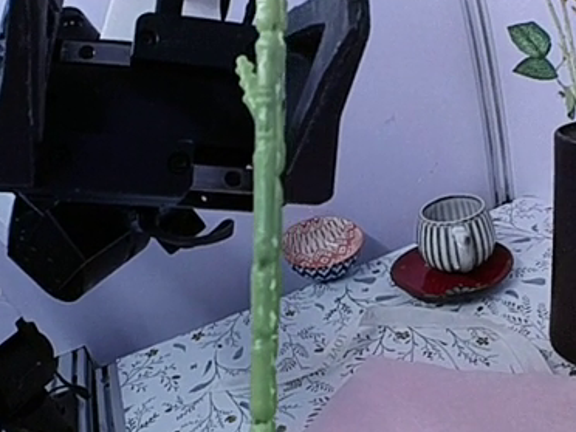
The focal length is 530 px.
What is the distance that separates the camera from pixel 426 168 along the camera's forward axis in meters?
0.834

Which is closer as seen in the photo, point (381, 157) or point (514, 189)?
point (381, 157)

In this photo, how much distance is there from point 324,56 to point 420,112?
721 mm

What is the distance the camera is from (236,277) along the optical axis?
74.2cm

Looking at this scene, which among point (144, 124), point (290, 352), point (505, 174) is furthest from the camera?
point (505, 174)

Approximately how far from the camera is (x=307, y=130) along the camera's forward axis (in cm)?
13.9

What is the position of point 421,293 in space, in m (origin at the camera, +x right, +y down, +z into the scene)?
(0.160, 0.091, 0.610)

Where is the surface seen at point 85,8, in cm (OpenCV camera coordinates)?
(-25.3, -26.8, 60.3)

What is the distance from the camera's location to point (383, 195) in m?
0.817

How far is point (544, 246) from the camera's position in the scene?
0.661m

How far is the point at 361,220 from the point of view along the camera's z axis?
31.91 inches

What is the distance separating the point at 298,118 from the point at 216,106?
5.1 cm

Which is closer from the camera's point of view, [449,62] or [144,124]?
[144,124]

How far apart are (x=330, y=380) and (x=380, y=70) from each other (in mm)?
468

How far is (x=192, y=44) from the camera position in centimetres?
17.4

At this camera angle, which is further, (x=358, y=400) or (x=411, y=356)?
(x=411, y=356)

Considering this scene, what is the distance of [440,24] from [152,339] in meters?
0.657

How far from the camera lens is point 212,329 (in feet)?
2.204

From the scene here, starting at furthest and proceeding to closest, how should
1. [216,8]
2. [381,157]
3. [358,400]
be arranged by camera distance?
[381,157]
[358,400]
[216,8]

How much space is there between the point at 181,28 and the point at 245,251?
1.890ft

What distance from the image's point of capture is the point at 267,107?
0.264 ft

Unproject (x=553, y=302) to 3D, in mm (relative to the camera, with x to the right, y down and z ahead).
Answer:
(248, 77, 444)

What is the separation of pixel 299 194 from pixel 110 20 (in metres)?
0.112
